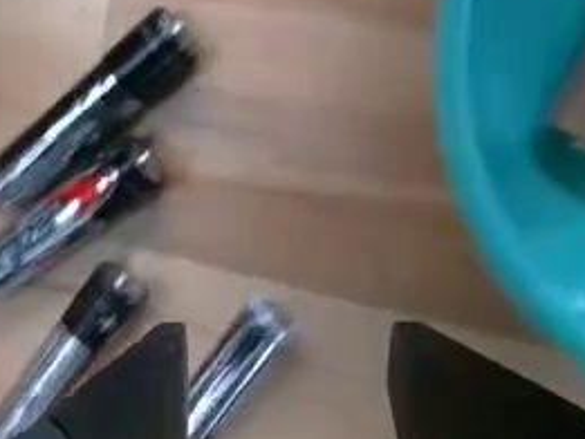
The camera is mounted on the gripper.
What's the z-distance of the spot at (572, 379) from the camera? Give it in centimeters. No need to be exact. 13
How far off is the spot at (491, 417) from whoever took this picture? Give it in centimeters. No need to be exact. 8
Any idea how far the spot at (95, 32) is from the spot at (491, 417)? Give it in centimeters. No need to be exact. 9
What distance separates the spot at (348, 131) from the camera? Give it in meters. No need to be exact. 0.12
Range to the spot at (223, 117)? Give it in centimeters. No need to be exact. 12
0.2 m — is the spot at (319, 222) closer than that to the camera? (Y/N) Y.
